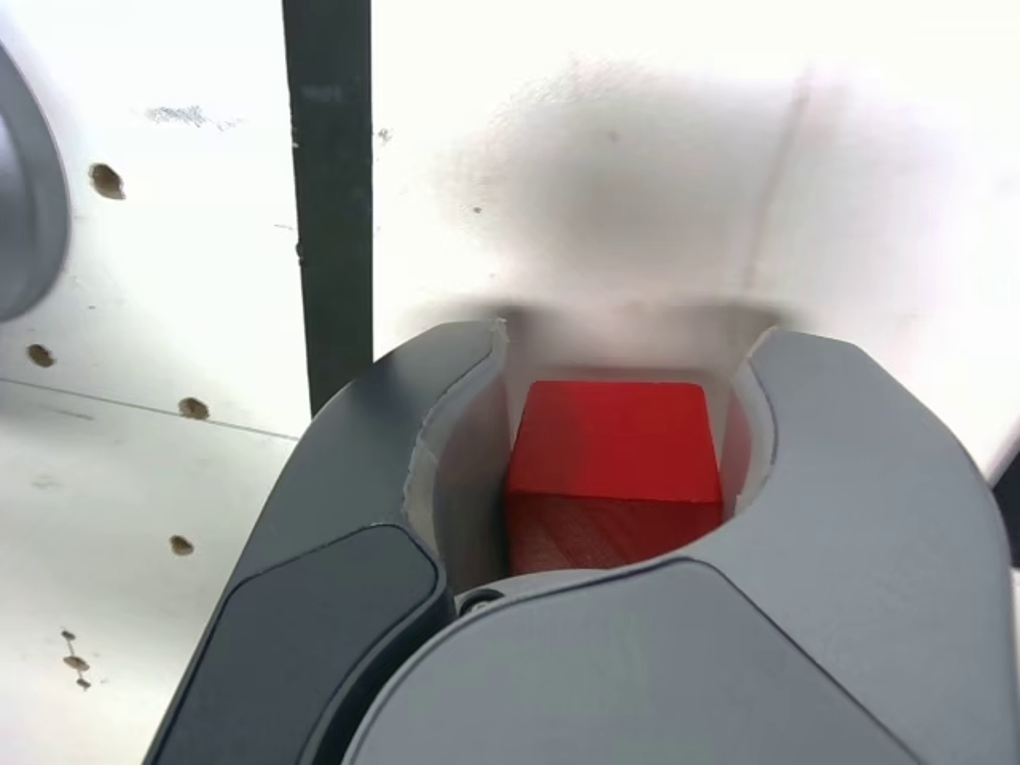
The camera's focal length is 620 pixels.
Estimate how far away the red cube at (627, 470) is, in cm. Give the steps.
Real span ≈ 4.0 cm
Endpoints: (505, 479), (715, 464)
Span in pixels = √((715 − 505)² + (479 − 464)²) = 211 px
Distance = focal length × real span ÷ span in pixels = 620 × 4.0 ÷ 211 = 11.8 cm
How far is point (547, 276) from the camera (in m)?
0.155
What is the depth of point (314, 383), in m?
0.183
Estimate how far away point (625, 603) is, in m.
0.060
